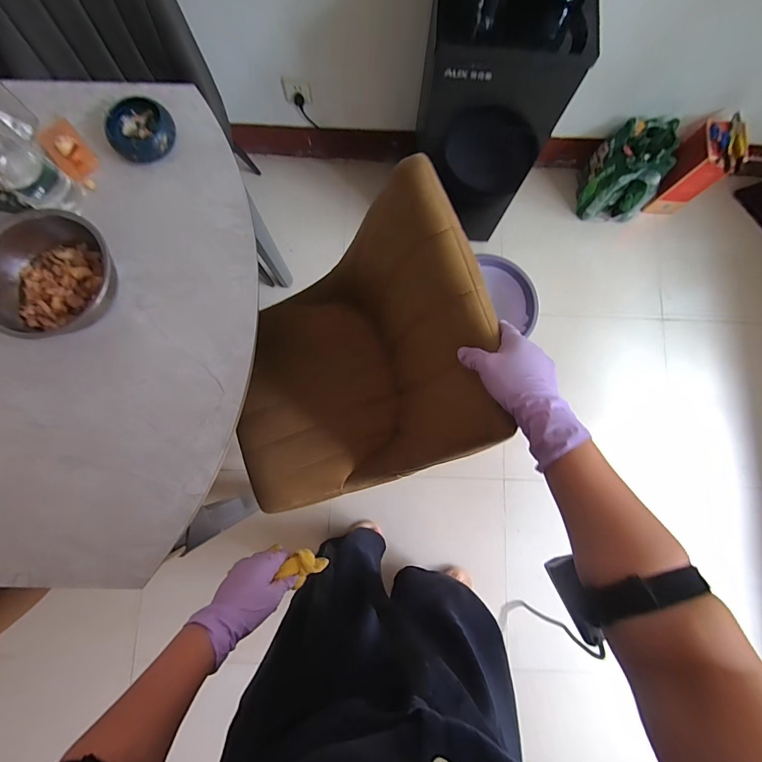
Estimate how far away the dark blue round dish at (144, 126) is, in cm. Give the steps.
Edge pixels: (104, 130), (176, 130)
Actual span ≈ 11.6 cm
Apparent span = 176 - 104 = 72 px
Focal length ≈ 370 px
Depth = focal length * actual span / apparent span = 370 * 11.6 / 72 = 59.6 cm
